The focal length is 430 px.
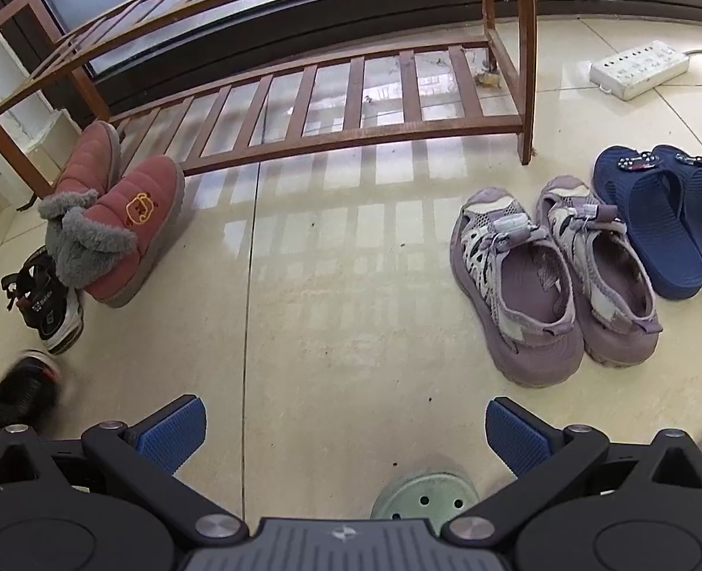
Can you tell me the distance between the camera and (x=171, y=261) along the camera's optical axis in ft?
1.629

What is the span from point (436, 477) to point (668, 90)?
653 mm

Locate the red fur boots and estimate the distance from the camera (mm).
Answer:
(126, 231), 423 mm

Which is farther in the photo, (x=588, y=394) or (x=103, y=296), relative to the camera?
(x=103, y=296)

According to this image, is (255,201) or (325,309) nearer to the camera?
(325,309)

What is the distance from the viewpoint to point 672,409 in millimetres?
280

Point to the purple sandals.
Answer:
(550, 284)

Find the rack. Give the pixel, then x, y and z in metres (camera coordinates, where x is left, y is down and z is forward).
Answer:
(300, 97), at (0.067, -0.253, 0.543)

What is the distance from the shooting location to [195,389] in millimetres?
394

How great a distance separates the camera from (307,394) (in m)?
0.368

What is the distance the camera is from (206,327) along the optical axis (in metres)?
0.431

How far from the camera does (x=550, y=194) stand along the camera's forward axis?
377 millimetres

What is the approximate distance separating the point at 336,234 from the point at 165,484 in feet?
1.327

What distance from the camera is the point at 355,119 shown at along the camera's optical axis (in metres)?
0.485

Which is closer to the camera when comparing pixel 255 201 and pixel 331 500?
pixel 331 500

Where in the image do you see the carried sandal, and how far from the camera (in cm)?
(18, 391), 33.0 cm

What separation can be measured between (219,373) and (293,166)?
0.920 feet

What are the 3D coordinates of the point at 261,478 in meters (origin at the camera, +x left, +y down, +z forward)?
(0.076, 0.162, 0.334)

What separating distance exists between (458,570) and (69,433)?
0.501 metres

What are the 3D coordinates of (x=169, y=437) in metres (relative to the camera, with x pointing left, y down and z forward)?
(0.048, 0.040, 0.101)

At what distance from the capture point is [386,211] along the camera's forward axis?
462mm
